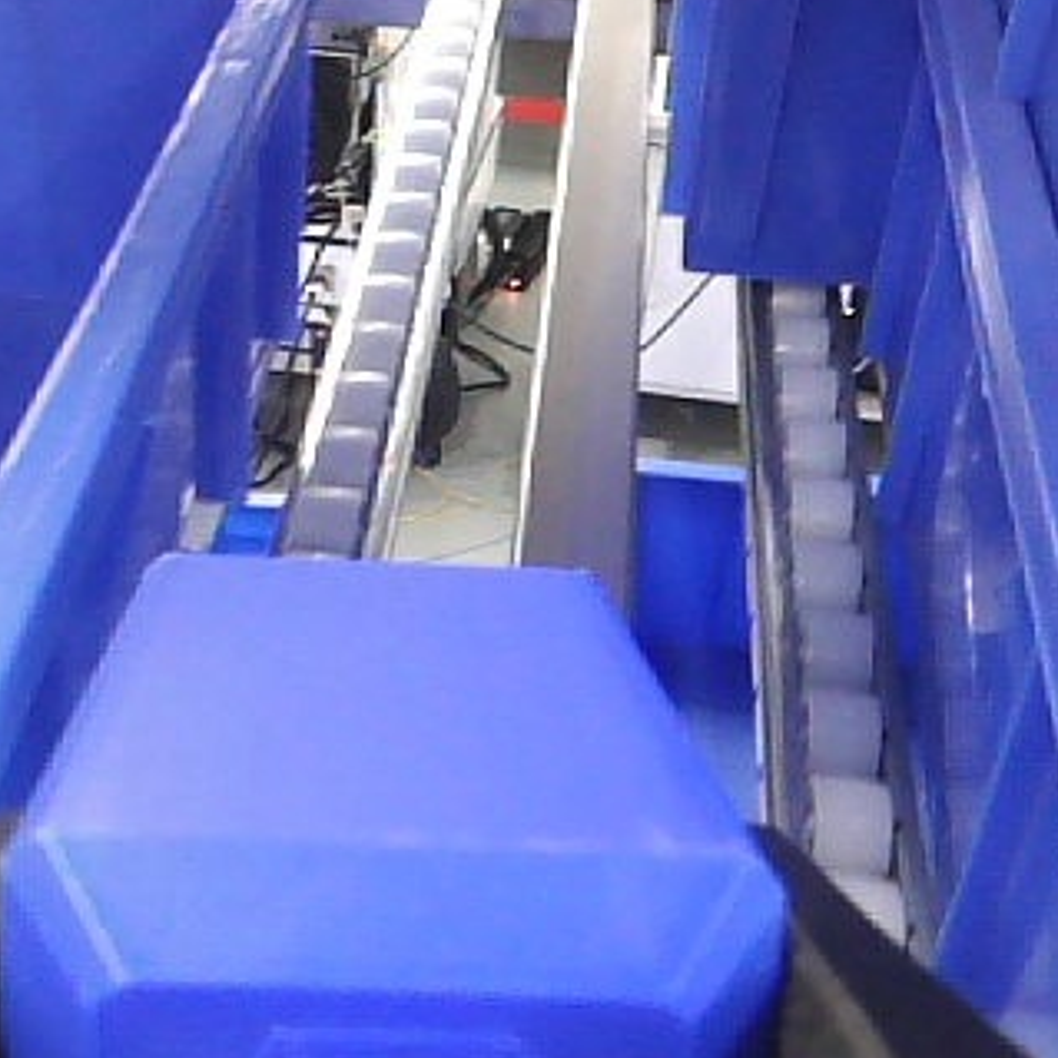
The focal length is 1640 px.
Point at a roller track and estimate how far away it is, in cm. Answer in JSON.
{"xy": [406, 286], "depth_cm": 69.4}
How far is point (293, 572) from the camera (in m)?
0.15
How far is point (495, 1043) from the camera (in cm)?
8.4
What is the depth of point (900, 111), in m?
0.61
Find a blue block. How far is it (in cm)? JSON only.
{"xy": [373, 751], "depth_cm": 10.9}
